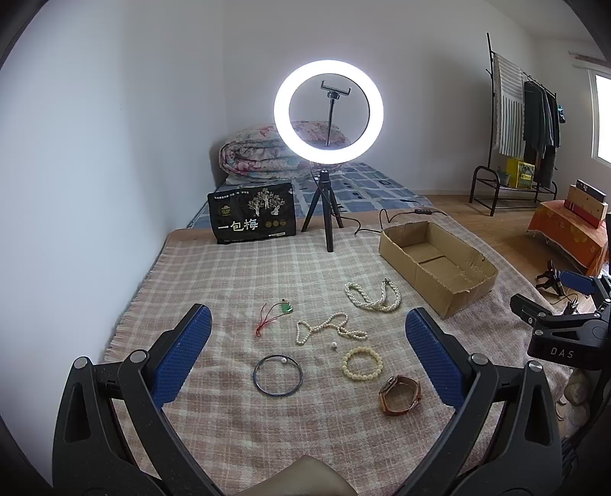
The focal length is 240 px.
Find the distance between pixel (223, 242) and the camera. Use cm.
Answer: Roughly 64 cm.
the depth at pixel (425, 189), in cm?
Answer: 195 cm or so.
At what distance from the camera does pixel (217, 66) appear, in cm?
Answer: Around 117 cm.
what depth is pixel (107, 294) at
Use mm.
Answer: It's 343 mm away.
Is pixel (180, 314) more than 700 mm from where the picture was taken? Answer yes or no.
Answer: no
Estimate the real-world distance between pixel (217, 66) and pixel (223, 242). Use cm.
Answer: Roughly 134 cm.
